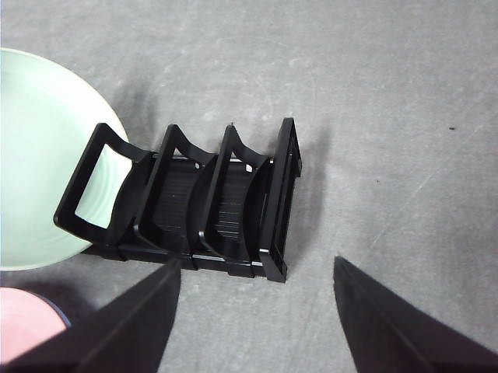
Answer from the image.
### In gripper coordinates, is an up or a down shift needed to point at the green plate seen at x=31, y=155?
It's down.

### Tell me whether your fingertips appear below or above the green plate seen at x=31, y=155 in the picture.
The fingertips appear below the green plate seen at x=31, y=155 in the picture.

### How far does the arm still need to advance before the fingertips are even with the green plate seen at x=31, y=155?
It's 23.7 cm.

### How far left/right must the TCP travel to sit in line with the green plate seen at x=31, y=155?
Just about 22.5 cm to the left.

